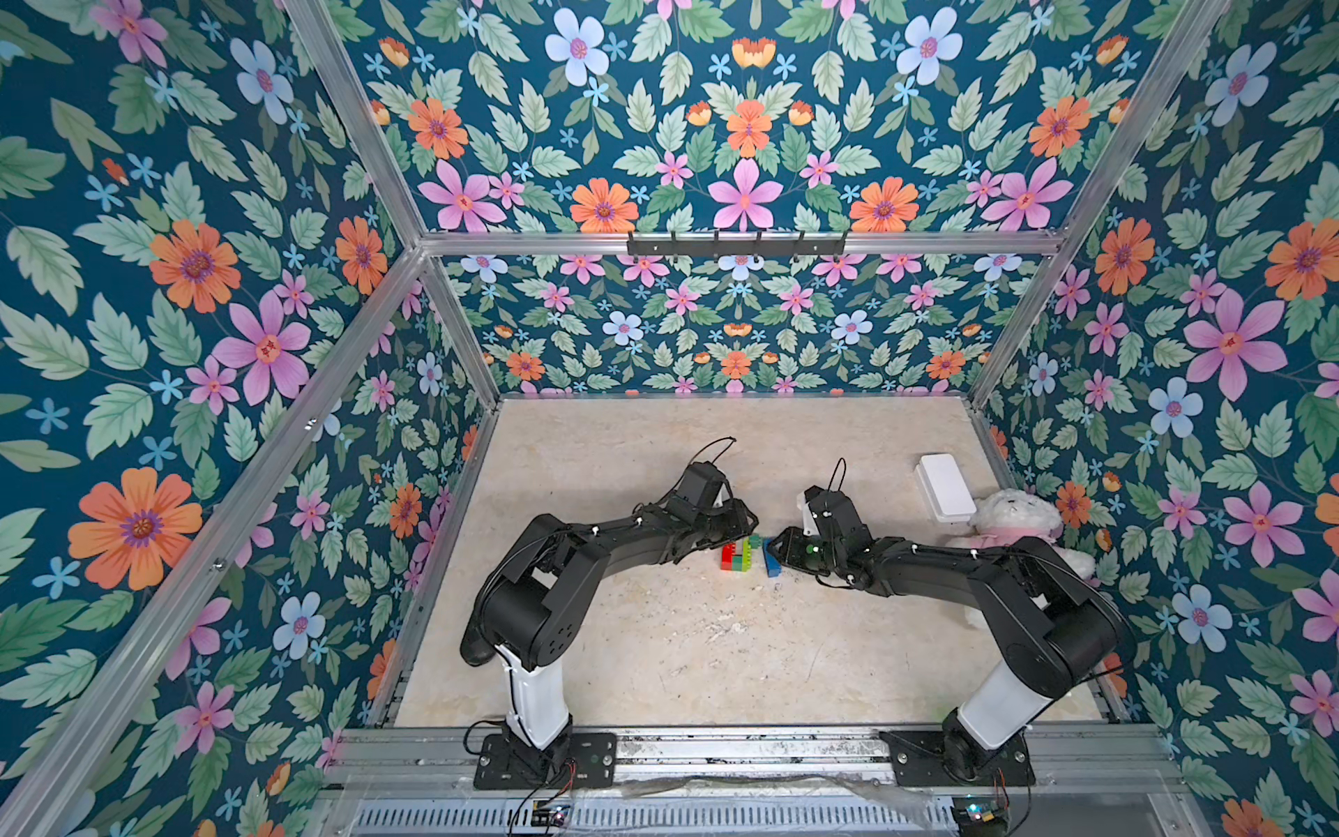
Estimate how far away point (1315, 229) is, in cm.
57.6
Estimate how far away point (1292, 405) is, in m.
0.60
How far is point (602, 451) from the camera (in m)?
1.12
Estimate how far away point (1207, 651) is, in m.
0.71
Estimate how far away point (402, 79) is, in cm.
76.1
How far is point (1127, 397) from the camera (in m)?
0.83
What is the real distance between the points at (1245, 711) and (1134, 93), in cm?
88.4
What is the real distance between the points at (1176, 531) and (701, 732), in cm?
77.1
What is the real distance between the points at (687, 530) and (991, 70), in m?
0.81
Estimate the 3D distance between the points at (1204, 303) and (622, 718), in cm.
103.3
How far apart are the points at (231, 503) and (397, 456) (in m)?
0.35
